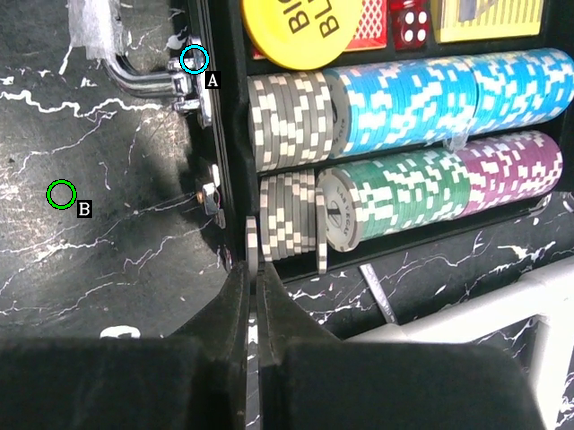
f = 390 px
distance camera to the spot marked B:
0.167 m.
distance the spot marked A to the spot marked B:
0.086 m.
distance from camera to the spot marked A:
0.143 m.
